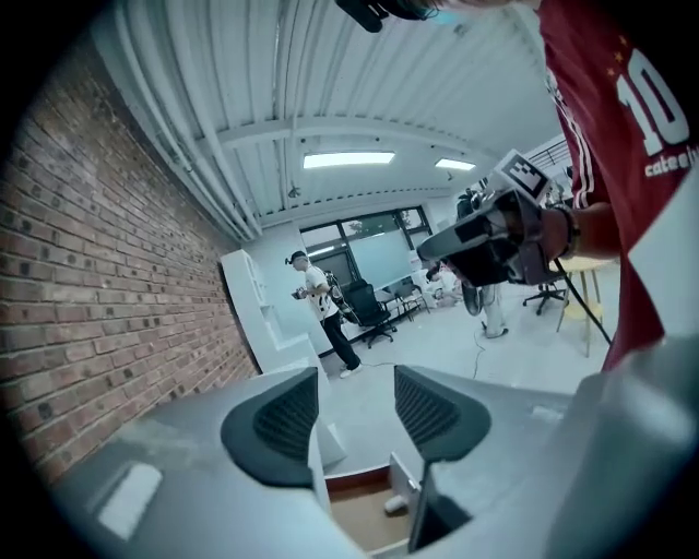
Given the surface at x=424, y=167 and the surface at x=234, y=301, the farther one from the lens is the surface at x=424, y=167.
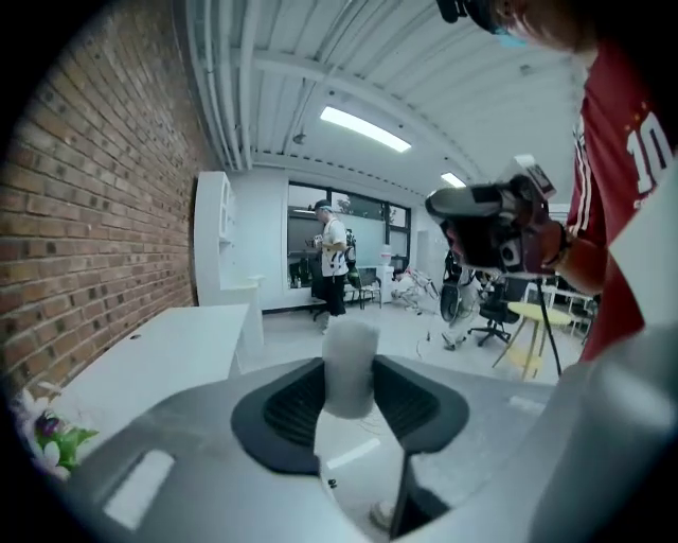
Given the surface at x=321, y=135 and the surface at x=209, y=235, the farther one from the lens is the surface at x=321, y=135.
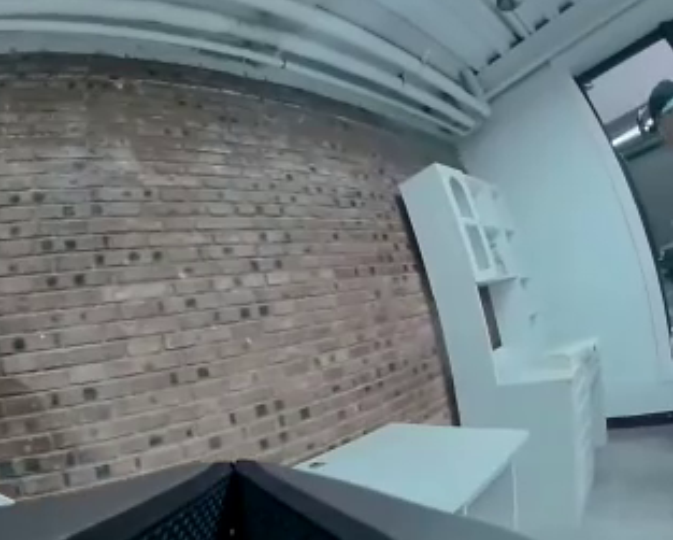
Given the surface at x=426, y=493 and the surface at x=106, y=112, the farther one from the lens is the surface at x=106, y=112.
